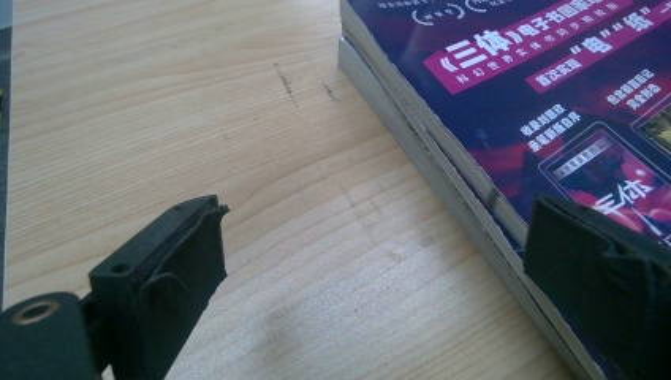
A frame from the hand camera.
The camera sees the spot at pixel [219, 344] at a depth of 12.9 cm.
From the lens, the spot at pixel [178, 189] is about 16.5 cm away.
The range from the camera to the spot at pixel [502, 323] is 13.0 cm.
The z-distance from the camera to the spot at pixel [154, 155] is 17.6 cm.
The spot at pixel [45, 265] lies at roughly 14.7 cm from the camera.
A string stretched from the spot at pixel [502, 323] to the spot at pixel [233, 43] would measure 21.8 cm.
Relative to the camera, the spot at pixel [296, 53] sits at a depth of 21.8 cm.
